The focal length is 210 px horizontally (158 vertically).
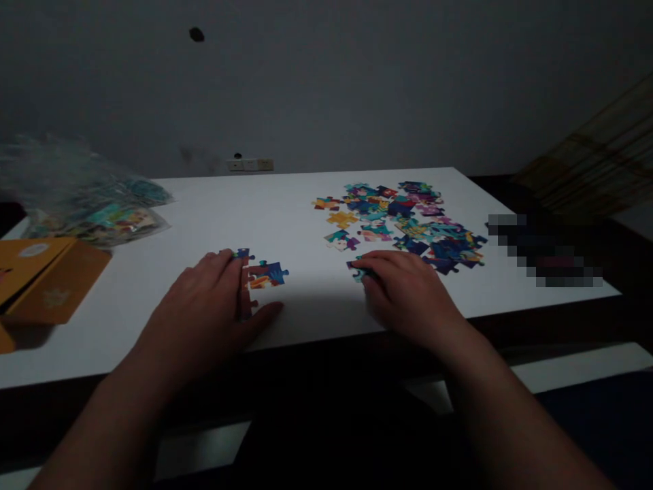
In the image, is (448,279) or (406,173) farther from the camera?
(406,173)

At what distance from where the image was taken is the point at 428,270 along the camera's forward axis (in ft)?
0.894

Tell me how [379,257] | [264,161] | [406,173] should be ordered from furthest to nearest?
[264,161] > [406,173] > [379,257]

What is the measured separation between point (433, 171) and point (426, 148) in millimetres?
1015

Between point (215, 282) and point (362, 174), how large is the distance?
43.8 cm

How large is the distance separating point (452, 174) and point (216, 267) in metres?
0.584

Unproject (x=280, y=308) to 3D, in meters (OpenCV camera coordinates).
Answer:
(-0.056, 0.100, 0.252)

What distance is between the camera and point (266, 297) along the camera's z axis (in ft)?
0.894

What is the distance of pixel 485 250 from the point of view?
36.1 centimetres

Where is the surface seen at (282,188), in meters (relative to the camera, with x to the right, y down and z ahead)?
(-0.094, -0.159, 0.441)

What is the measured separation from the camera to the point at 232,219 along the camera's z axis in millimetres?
366

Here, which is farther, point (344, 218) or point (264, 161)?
point (264, 161)

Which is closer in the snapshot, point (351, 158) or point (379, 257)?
point (379, 257)

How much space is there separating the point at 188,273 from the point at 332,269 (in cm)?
19.3

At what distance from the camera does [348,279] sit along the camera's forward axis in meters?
0.302

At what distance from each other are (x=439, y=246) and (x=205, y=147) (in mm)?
1320

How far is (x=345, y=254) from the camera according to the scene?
0.332 metres

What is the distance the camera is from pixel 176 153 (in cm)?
108.4

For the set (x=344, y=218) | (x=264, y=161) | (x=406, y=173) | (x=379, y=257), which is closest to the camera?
(x=379, y=257)

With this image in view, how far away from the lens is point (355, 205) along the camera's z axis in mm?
414

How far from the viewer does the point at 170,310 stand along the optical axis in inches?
8.18

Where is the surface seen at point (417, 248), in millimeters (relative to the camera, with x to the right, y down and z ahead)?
(148, 7, 353)

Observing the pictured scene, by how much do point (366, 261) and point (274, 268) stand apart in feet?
0.427
